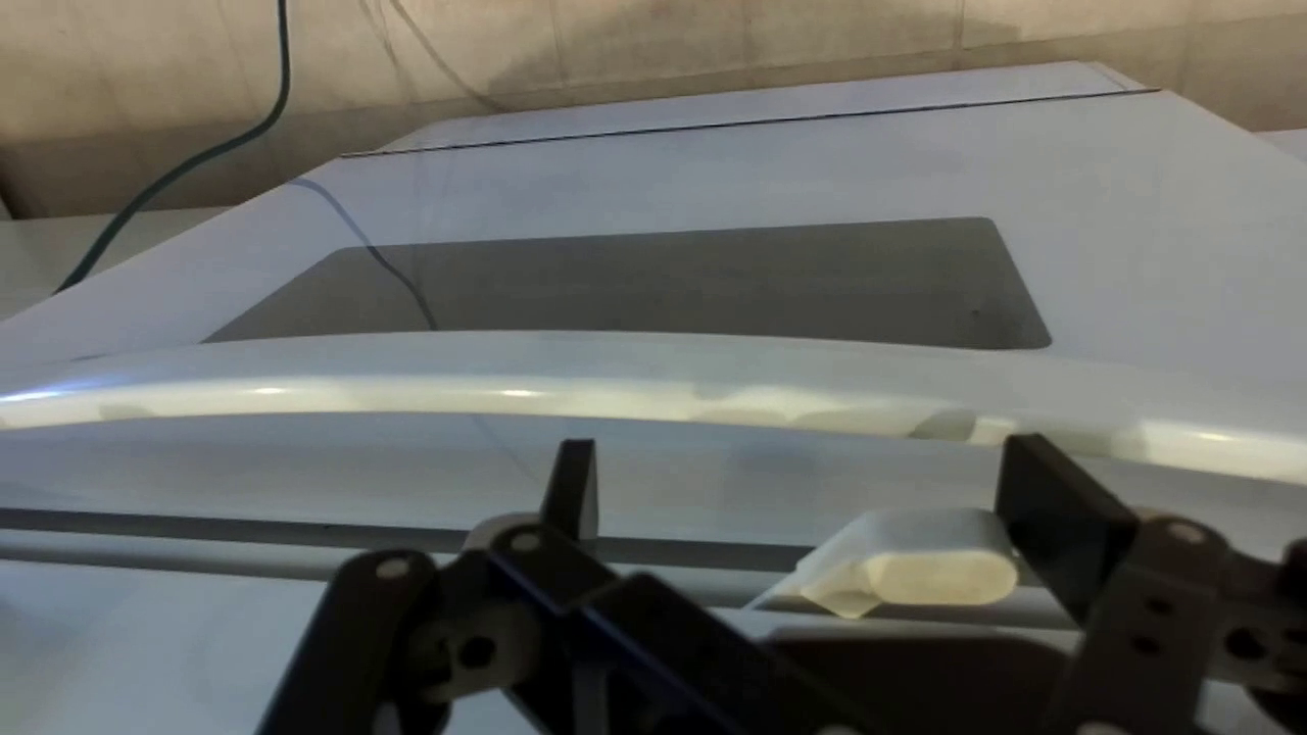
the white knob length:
5 cm
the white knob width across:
2 cm
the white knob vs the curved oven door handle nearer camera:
the white knob
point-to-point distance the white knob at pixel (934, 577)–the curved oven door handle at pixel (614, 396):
9 cm
